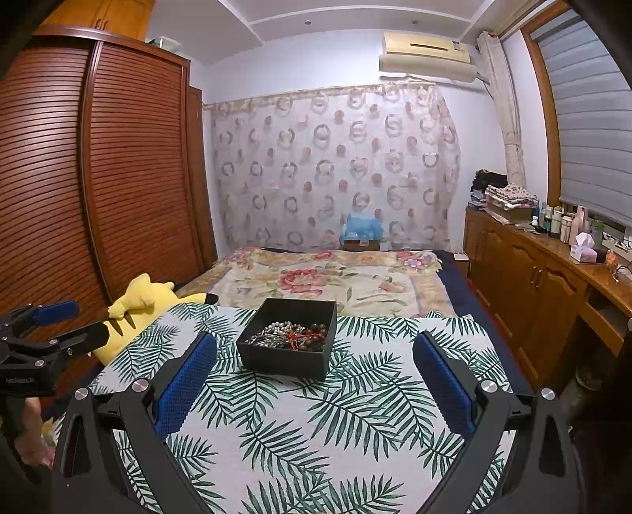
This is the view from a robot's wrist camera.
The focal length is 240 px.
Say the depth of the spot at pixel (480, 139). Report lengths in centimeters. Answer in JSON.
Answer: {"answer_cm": 161.5}
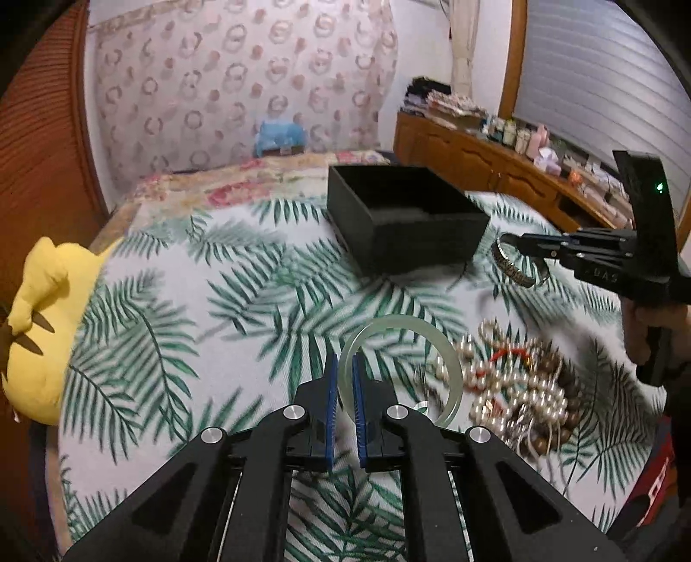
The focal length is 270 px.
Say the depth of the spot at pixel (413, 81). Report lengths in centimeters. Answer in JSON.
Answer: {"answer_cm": 159.8}
